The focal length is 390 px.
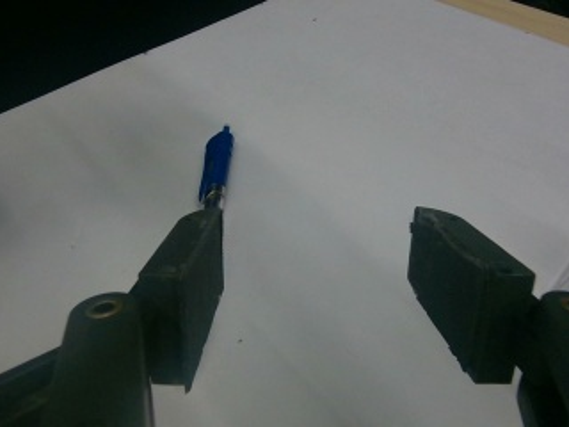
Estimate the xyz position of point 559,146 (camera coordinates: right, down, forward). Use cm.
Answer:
(16.5, -4.0, 23.1)

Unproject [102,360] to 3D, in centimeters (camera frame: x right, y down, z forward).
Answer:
(-2.6, 2.1, 5.6)

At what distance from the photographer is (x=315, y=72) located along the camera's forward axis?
28.9 cm

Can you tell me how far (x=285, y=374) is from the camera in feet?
0.512

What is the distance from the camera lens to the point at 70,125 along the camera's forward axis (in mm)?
258

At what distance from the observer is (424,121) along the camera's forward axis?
24.9 centimetres

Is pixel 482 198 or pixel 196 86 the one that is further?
pixel 196 86

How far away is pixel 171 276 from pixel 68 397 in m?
0.024

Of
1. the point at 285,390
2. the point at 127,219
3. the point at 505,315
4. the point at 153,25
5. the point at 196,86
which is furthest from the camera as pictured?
the point at 153,25

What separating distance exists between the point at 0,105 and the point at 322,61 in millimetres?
243

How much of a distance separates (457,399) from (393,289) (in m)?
0.050

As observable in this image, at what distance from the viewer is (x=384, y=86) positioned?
0.274 metres

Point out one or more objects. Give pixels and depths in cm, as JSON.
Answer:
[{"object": "pen", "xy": [214, 166], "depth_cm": 22.0}]

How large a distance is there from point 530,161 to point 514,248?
67 mm

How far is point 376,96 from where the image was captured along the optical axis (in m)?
0.267

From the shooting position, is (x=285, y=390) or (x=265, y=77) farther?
(x=265, y=77)

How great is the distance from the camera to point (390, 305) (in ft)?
0.567

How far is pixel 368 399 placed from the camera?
0.149m
